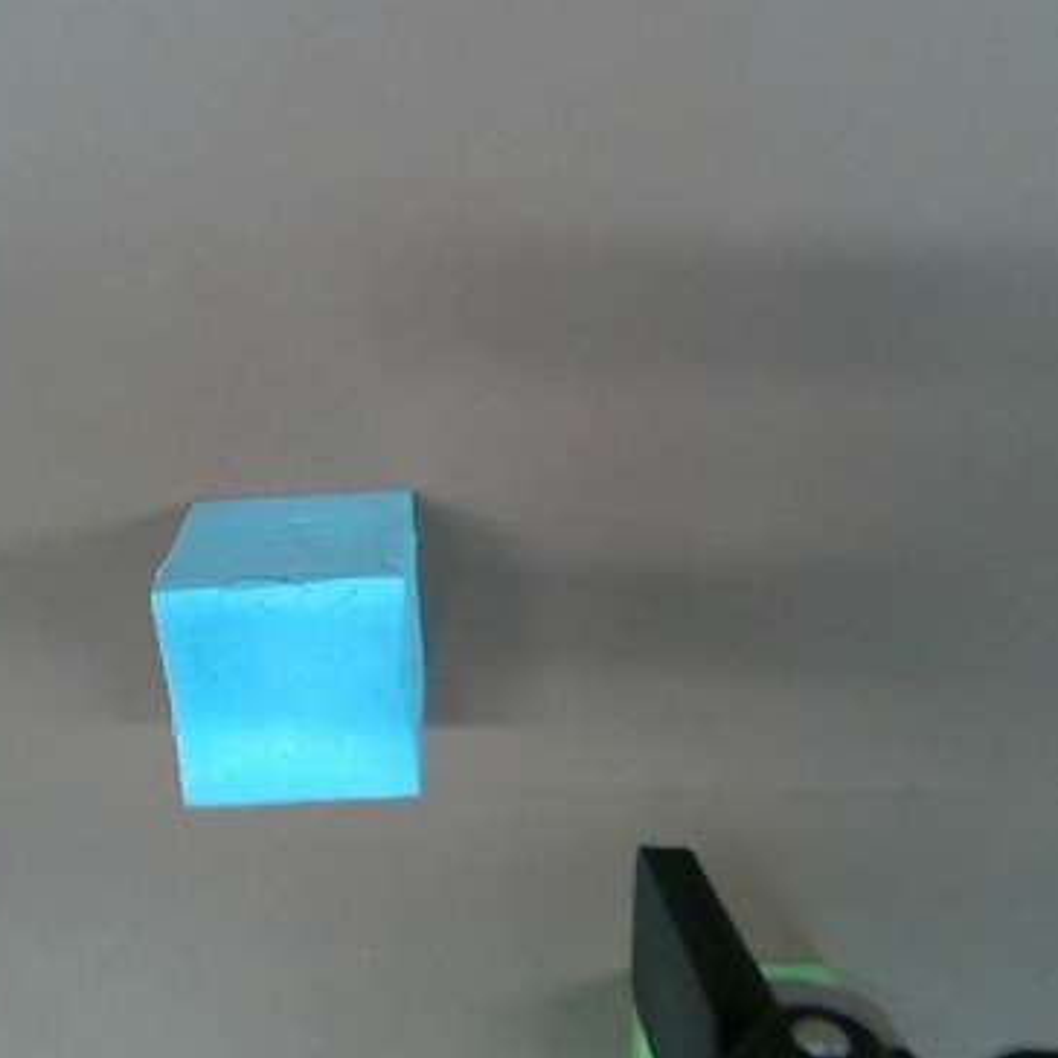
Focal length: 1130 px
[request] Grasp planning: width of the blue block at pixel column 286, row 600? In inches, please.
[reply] About 2.4 in.
